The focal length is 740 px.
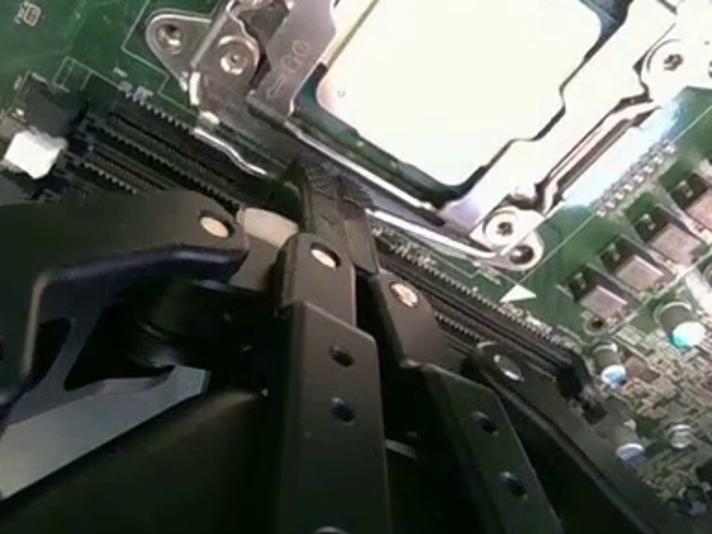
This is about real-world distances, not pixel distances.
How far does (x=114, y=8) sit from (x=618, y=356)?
0.478 feet

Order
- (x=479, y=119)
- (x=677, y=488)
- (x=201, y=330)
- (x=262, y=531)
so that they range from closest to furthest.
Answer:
(x=262, y=531) → (x=201, y=330) → (x=479, y=119) → (x=677, y=488)

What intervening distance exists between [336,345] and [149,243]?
0.028 metres

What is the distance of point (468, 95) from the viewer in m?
0.145

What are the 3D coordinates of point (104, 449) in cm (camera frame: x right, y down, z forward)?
(-2.5, 1.8, 7.1)

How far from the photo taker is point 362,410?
0.281ft

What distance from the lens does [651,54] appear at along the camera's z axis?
145 millimetres

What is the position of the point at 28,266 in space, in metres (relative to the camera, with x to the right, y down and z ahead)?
(-0.037, 0.000, 0.080)

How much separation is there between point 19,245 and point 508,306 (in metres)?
0.131

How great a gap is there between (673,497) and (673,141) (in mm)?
127

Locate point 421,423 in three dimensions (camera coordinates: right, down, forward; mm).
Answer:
(8, 20, 98)

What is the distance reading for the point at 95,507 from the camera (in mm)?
63

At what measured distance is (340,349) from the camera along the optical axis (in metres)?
0.095

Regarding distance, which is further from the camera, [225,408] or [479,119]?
[479,119]

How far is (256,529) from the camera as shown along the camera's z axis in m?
0.066

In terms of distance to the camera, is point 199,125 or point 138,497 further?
point 199,125

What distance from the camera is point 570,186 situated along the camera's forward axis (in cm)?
16.2

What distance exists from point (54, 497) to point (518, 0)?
0.371 ft

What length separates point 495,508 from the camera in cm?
8.0

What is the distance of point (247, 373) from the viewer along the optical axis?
10.2 centimetres

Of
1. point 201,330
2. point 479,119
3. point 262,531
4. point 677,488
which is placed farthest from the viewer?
point 677,488

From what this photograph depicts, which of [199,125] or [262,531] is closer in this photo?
[262,531]

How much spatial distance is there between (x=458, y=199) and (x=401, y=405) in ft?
0.220
